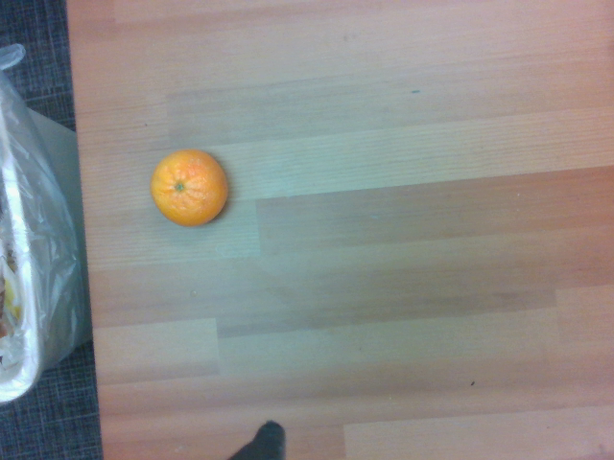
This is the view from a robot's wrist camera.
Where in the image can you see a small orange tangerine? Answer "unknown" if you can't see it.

x=189, y=187

